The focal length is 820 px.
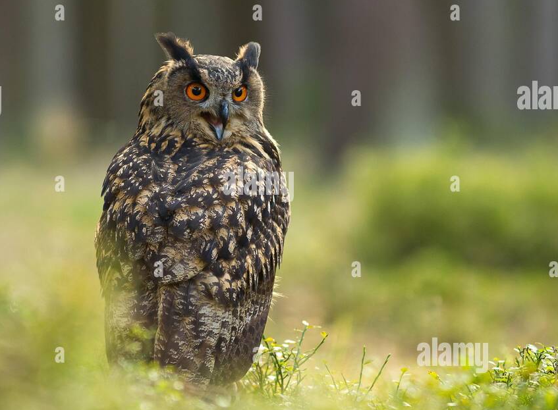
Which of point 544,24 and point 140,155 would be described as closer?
point 140,155

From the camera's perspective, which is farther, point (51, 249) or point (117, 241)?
point (51, 249)

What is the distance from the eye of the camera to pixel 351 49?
1760 cm

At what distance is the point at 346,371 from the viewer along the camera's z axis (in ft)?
19.6

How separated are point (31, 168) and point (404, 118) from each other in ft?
32.5

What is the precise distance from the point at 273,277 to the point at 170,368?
927 mm

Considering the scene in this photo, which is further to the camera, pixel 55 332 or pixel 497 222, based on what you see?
pixel 497 222

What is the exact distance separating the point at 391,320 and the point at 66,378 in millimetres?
6963

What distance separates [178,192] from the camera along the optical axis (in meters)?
4.58

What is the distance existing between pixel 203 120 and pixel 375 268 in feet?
21.2

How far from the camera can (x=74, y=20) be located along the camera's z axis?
35234 millimetres

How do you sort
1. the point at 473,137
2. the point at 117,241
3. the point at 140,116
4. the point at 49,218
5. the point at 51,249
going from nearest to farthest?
the point at 117,241
the point at 140,116
the point at 51,249
the point at 49,218
the point at 473,137

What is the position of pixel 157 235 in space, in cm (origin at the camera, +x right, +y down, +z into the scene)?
(-66, 16, 441)

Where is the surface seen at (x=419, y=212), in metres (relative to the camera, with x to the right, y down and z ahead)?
(1.92, 0.11, 11.25)

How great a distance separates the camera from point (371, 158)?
41.0 feet

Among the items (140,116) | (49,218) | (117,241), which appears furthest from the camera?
(49,218)

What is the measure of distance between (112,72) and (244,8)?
10521 mm

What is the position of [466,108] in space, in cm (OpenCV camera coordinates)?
(478, -247, 2110)

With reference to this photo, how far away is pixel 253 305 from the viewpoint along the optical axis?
185 inches

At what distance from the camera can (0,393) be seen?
104 inches

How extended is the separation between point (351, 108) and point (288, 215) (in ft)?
44.4

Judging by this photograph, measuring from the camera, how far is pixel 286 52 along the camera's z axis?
88.8 ft

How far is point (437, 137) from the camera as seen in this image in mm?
16431
